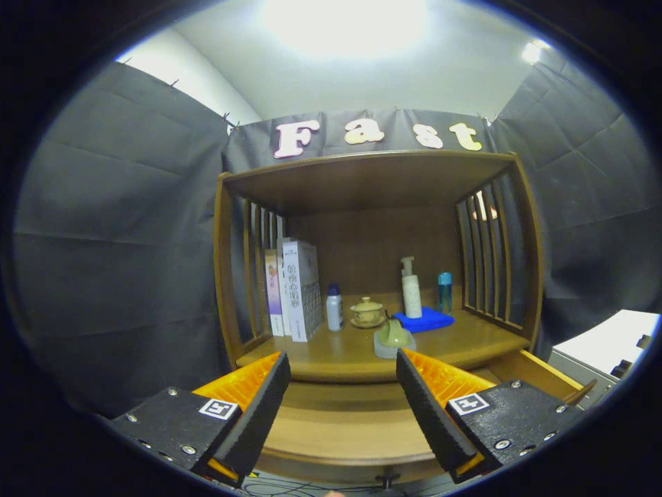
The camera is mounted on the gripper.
the surface at (198,346) compared to the saucer located at (376,324), nearer: the saucer located at (376,324)
the blue cap located at (334,290) compared to the surface at (326,393), nearer: the surface at (326,393)
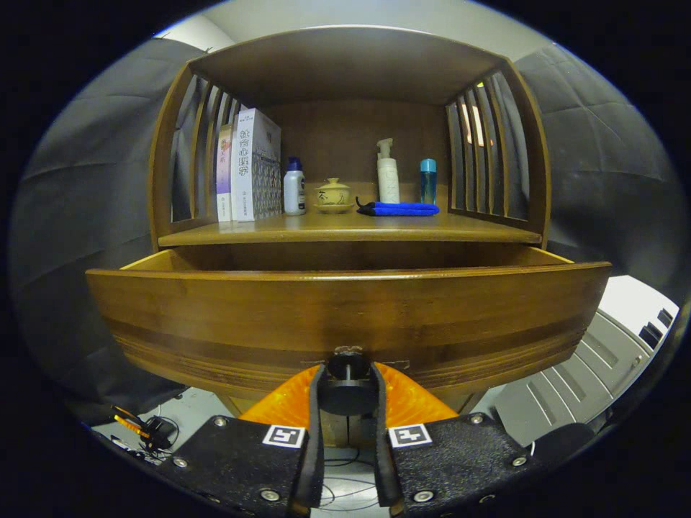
the blue cloth located at (399,208) compared to the surface at (510,329), nearer: the surface at (510,329)
the counter located at (348,229) compared to the drawer located at (348,316), nearer: the drawer
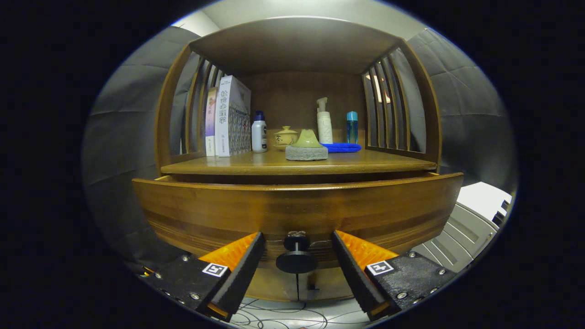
the surface at (201,98) compared to the countertop located at (365,163), nearer: the countertop located at (365,163)
the lidded pot located at (286,136) compared to the drawer knob located at (296,261), nearer: the drawer knob
